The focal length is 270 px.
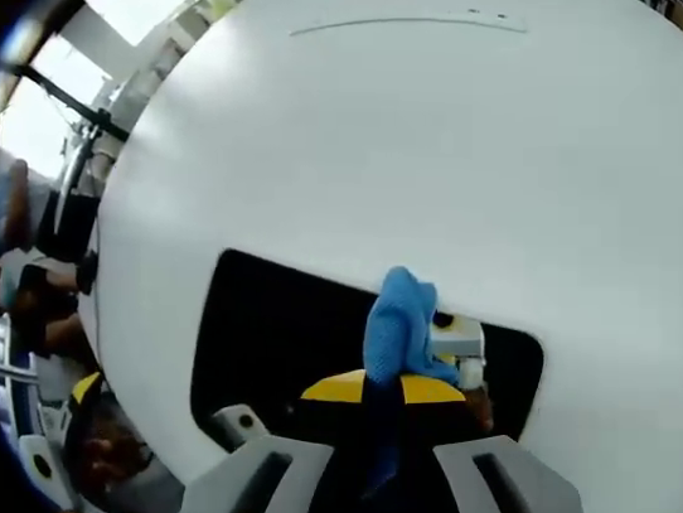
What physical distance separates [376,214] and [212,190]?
0.541 ft

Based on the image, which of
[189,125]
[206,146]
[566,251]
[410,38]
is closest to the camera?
[566,251]

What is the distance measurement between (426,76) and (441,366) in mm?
212

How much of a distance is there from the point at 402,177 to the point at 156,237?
0.895 feet

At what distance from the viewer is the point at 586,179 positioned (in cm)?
11.3

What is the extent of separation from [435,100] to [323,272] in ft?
0.493

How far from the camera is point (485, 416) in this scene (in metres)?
0.106

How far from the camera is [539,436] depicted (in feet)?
0.310

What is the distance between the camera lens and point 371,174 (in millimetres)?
170

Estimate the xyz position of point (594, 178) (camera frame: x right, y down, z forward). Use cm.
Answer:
(16.6, -5.3, 11.1)

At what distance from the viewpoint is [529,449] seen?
3.72 inches

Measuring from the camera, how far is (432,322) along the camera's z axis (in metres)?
0.130

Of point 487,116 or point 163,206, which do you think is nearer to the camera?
point 487,116

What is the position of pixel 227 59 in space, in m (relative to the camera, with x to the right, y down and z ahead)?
(-0.200, -0.320, 0.321)

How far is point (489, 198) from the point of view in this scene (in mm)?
138

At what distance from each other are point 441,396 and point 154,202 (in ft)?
1.187

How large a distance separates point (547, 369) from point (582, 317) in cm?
3.7

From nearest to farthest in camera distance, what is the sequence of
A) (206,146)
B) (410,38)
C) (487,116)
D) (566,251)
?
(566,251) < (487,116) < (410,38) < (206,146)

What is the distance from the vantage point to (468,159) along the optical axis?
14.7 centimetres

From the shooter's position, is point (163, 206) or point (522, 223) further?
point (163, 206)

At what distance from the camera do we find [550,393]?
0.100m

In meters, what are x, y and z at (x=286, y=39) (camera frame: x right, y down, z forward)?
(-0.085, -0.294, 0.269)
